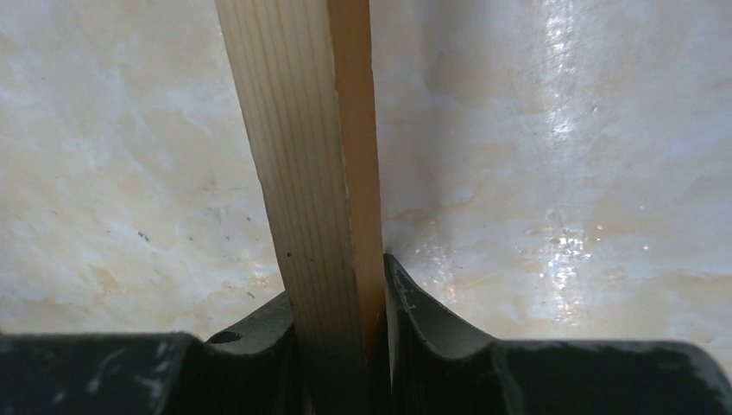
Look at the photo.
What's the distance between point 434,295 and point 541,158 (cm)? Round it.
Close to 7 centimetres.
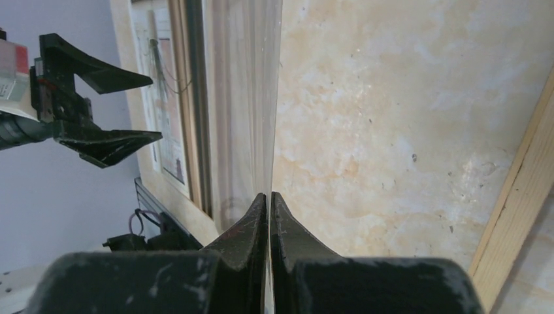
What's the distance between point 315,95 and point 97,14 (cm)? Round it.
Close to 69 centimetres.
